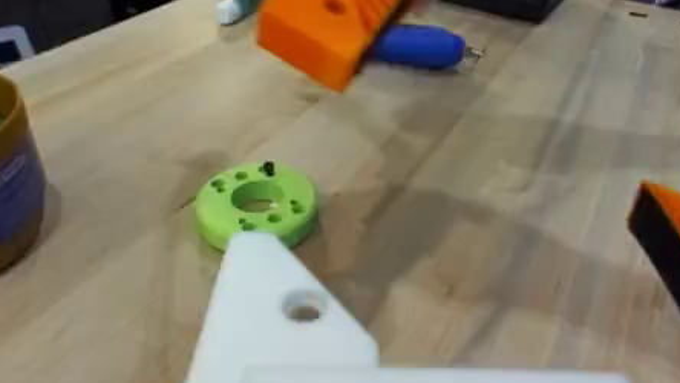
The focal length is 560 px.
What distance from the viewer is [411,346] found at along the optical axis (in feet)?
1.113

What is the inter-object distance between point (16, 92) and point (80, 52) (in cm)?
29.2

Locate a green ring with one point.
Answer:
(255, 201)

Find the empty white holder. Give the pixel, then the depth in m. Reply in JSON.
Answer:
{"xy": [279, 334], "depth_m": 0.128}

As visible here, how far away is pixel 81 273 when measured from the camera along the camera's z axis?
0.384 meters

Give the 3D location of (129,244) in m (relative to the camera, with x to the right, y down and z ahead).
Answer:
(-0.148, 0.037, 0.406)

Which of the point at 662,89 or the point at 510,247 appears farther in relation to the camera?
the point at 662,89

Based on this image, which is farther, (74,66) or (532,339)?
(74,66)

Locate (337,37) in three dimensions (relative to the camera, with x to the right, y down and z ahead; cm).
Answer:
(-0.1, -5.4, 19.6)

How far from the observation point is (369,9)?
0.206 meters

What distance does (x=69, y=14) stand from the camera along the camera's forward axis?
9.741 feet

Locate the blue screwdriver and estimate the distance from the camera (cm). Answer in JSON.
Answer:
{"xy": [417, 46], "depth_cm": 60.9}

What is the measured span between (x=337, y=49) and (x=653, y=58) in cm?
63.3

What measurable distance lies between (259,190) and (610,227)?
0.275 m

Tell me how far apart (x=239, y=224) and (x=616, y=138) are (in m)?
0.371

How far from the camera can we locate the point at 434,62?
61.6cm

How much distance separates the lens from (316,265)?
39.0 centimetres

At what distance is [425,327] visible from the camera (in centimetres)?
35.0

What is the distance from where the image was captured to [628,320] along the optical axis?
355 mm

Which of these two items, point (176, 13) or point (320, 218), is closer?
point (320, 218)
